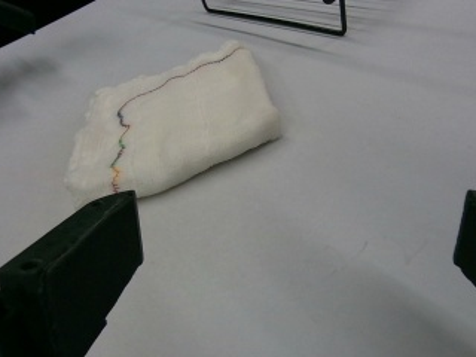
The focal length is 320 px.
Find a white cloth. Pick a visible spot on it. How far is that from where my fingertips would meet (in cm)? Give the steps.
Where the fingertips would meet: pixel (292, 197), depth ~ 11.2 cm
White cloth: pixel (198, 113), depth ~ 21.6 cm
Ahead = object depth - fingertip depth = 21.6 - 11.2 = 10.4 cm
Right of the fingertips ~ -5.5 cm
Down from the fingertips ~ -4.9 cm
Total distance = sqrt(ahead**2 + right**2 + down**2) = sqrt(10.4**2 + (-5.5)**2 + (-4.9)**2) = 12.7 cm
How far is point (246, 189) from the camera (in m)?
0.186
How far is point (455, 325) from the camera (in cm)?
11.8
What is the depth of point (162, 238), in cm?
17.8
